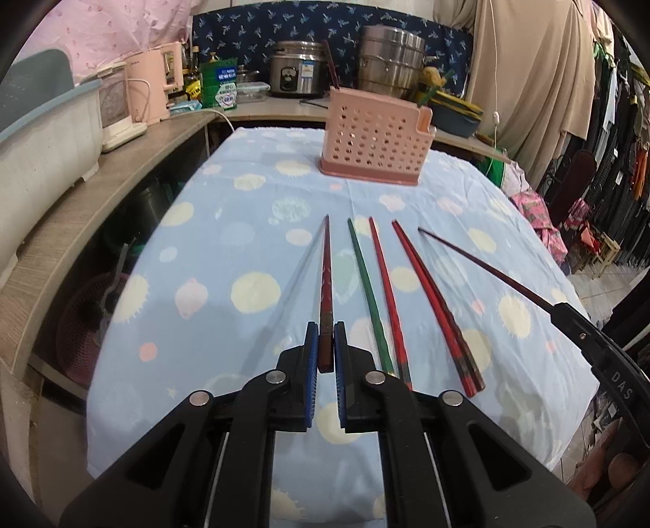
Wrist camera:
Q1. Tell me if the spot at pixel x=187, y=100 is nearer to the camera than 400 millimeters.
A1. No

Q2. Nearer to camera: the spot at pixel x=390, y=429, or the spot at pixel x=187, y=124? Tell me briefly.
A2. the spot at pixel x=390, y=429

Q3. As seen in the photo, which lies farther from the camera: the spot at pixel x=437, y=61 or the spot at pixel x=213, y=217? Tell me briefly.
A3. The spot at pixel x=437, y=61, by depth.

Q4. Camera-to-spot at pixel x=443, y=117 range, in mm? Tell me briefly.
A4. Around 740 millimeters.

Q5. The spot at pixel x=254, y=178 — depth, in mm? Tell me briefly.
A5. Roughly 357 millimeters.

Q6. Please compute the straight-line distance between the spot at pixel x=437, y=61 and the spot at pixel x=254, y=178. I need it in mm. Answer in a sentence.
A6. The distance is about 1203 millimeters.

